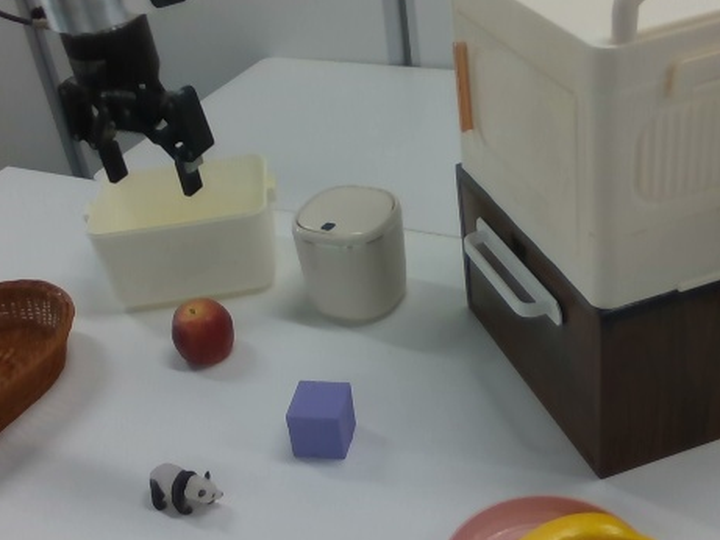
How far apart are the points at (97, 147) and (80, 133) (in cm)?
2.1
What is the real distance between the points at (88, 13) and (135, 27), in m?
0.049
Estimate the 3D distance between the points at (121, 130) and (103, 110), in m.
0.026
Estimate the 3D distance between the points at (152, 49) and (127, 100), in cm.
5.3
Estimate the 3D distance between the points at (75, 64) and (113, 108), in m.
0.057
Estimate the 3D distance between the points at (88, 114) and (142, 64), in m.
0.122
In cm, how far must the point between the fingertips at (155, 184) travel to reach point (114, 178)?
4.4
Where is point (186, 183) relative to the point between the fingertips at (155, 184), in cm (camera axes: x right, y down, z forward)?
3.7, 0.2, -3.7
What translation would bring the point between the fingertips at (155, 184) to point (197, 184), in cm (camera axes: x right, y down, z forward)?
4.7, 0.3, -3.4
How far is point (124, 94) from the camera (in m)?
0.837
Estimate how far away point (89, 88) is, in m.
0.813
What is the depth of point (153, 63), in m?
0.824
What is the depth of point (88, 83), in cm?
81.0
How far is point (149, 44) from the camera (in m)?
0.815
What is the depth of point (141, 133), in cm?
85.7
